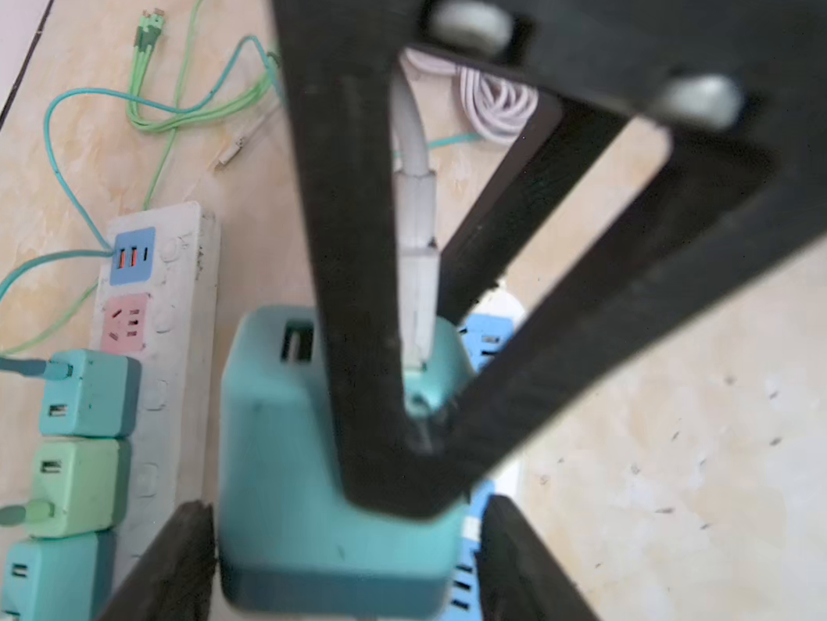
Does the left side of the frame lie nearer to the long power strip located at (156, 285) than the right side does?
yes

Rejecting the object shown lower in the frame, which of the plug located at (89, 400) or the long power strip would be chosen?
the long power strip

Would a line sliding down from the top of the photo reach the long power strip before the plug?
yes

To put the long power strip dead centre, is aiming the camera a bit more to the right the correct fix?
no

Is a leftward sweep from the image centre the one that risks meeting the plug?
yes

